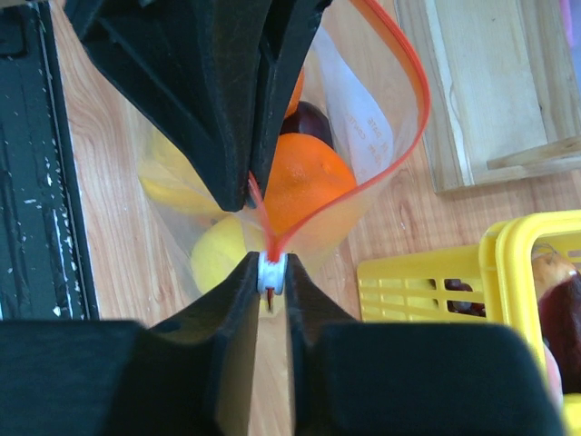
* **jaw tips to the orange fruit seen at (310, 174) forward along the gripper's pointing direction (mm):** 74
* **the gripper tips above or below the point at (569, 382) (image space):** above
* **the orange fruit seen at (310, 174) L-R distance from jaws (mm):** right 20
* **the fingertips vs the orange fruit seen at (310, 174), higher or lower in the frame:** lower
